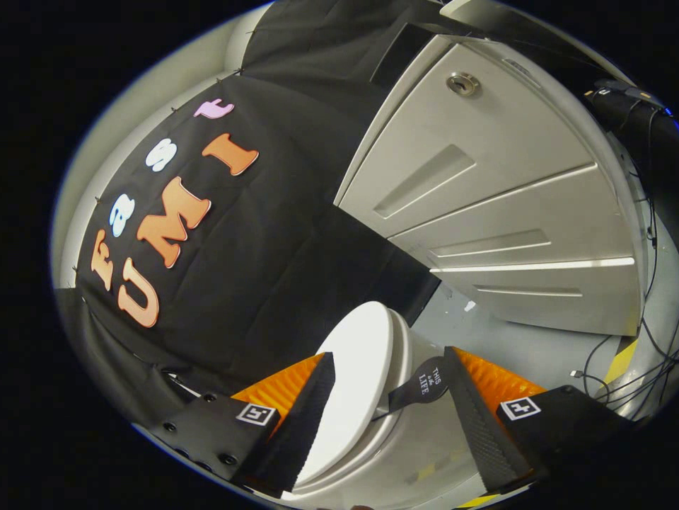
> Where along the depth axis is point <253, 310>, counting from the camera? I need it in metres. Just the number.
0.988
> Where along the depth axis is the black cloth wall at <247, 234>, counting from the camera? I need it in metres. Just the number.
1.018
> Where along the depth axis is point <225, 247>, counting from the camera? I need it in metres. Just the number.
0.987
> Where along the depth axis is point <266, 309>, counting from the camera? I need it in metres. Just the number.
1.001
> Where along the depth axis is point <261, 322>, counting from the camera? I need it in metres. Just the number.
0.990
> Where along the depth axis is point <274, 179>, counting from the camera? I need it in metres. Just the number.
1.071
